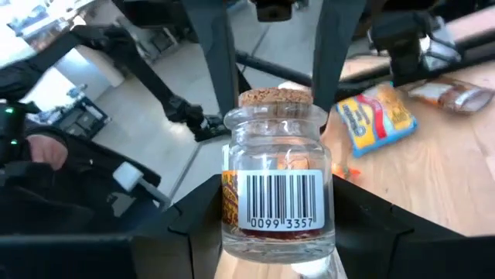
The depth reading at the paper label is 7.8 centimetres.
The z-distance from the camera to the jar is 8.2 centimetres.
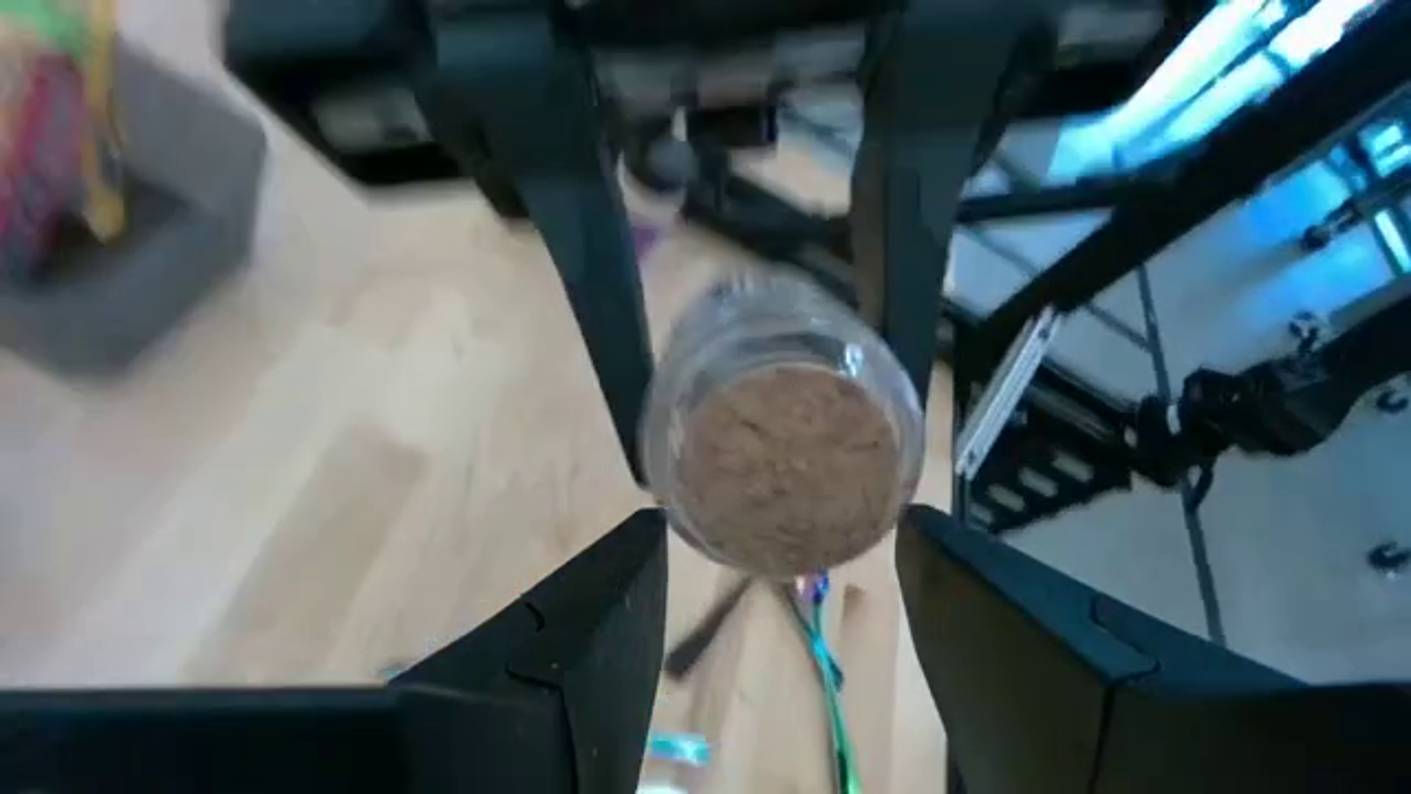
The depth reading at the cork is 9.1 centimetres.
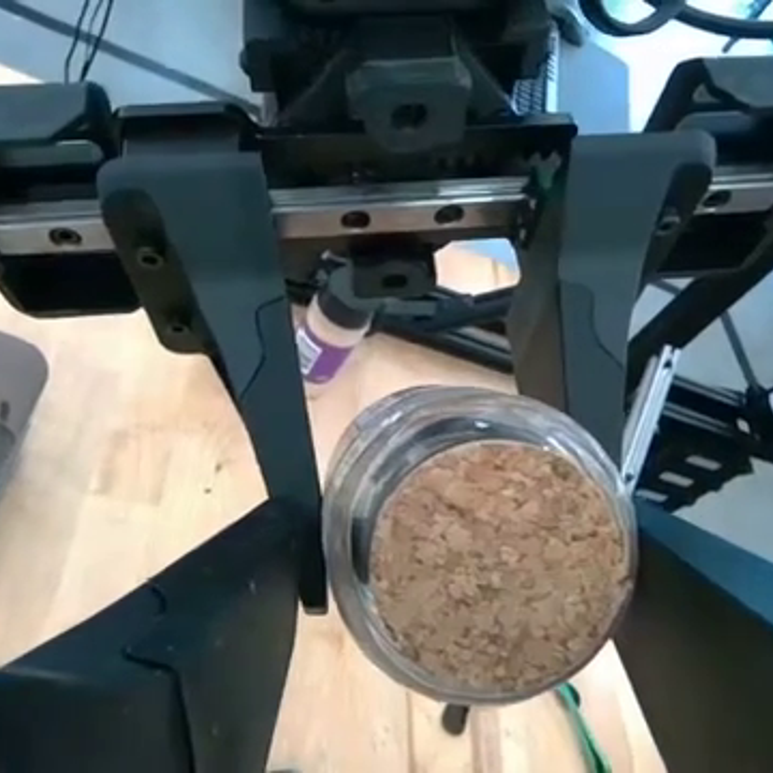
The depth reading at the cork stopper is 8.1 centimetres.
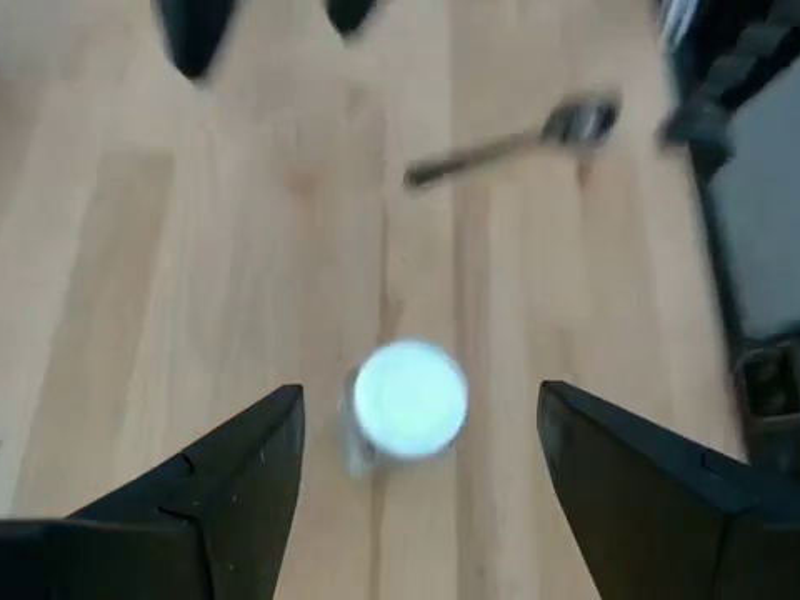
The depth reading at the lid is 21.1 centimetres.
